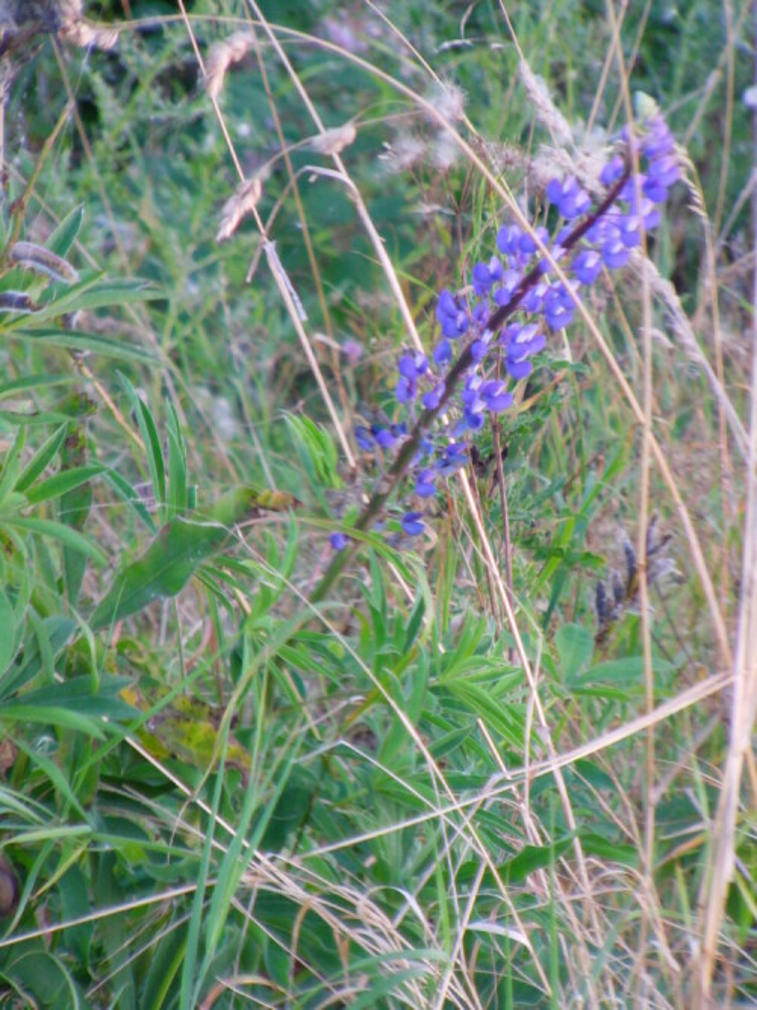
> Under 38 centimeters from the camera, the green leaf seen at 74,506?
no
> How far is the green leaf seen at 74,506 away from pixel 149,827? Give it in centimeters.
16 centimeters
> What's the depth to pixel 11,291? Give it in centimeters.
82 centimeters
